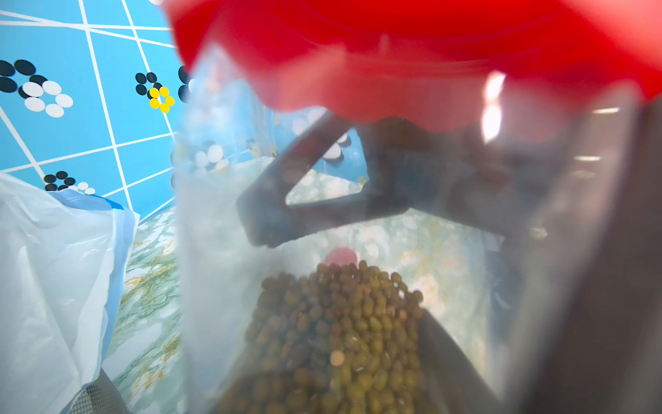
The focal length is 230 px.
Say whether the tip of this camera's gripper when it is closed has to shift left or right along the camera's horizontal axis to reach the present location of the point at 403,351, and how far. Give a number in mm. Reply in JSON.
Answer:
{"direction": "right", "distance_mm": 19}

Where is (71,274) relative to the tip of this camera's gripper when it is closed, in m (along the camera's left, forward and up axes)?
(0.190, 0.067, -0.002)

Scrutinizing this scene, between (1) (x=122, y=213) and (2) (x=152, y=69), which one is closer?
(1) (x=122, y=213)

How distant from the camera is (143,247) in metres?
0.462

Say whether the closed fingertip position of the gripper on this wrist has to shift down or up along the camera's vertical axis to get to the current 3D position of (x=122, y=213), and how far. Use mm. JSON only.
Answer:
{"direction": "up", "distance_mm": 36}

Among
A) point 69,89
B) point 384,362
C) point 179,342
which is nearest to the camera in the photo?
point 384,362

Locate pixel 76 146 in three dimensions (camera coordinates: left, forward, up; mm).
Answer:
(498, 432, 83)

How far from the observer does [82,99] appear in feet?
1.399

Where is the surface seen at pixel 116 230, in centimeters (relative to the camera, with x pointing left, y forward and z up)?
(17.8, 18.1, -2.7)

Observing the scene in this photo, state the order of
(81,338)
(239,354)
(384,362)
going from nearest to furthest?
1. (384,362)
2. (239,354)
3. (81,338)

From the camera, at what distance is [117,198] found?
504 millimetres

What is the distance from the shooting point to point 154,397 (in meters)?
0.272

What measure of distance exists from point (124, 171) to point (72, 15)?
0.864 ft

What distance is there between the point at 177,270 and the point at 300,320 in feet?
1.534

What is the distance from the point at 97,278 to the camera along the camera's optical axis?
165 mm

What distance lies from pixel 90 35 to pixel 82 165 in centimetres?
22.3

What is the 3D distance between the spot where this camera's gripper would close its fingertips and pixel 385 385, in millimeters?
51

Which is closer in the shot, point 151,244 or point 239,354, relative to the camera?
point 239,354

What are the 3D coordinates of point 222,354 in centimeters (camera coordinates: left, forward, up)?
(4.5, 8.7, -5.6)

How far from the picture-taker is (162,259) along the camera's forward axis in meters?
0.440

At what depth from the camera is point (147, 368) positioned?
295mm

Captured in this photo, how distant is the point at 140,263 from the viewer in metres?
0.429

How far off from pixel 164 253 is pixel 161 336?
0.173 meters

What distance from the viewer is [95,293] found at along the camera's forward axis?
16.2 cm

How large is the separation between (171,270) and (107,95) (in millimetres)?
350

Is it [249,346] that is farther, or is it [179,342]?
[179,342]

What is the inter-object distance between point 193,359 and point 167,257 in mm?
464
